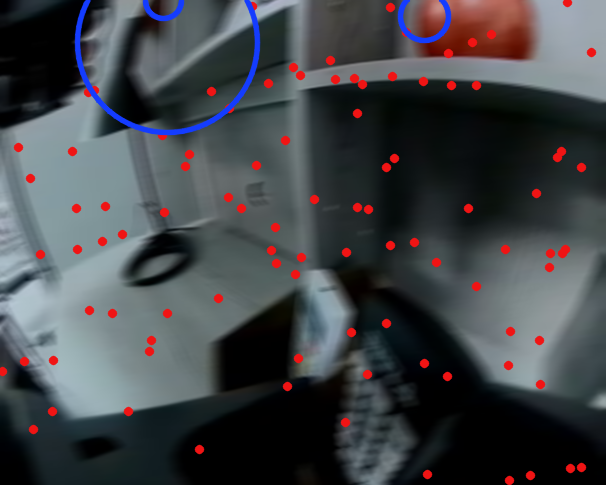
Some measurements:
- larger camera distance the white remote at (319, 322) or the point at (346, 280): point at (346, 280)
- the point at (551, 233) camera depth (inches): 6.0
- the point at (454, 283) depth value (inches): 10.1
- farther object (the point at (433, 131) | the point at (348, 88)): point at (433, 131)
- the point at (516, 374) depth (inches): 7.4
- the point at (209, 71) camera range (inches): 13.3
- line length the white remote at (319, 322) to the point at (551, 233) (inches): 9.2
